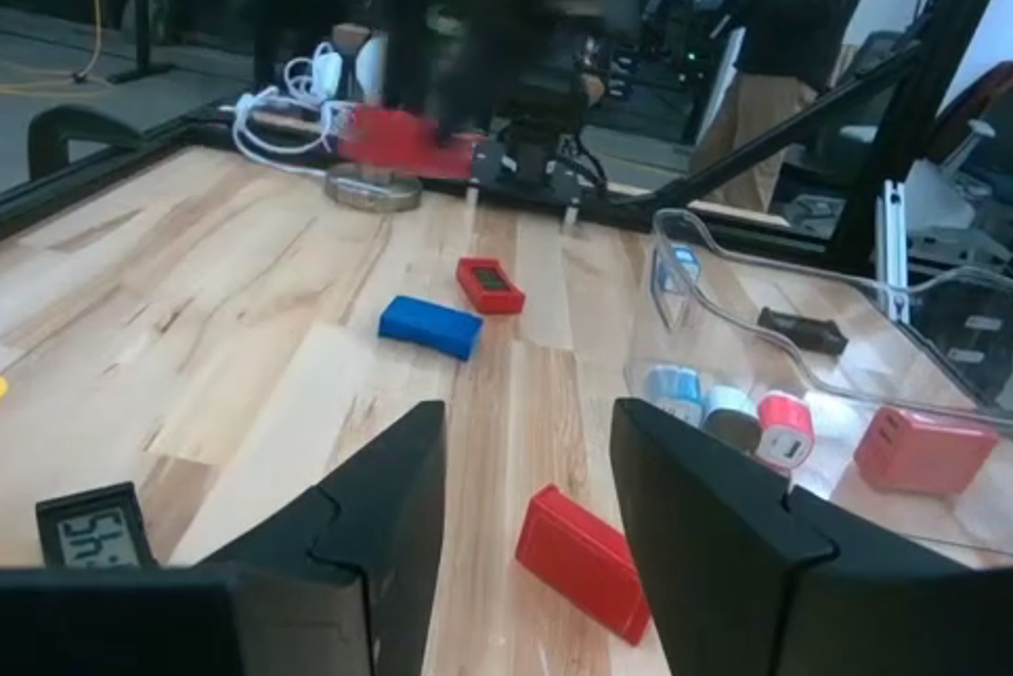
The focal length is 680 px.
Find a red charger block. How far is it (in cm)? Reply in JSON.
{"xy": [921, 452], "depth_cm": 35.8}
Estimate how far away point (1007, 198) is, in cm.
375.8
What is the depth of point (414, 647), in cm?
7.9
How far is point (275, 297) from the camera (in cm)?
47.1
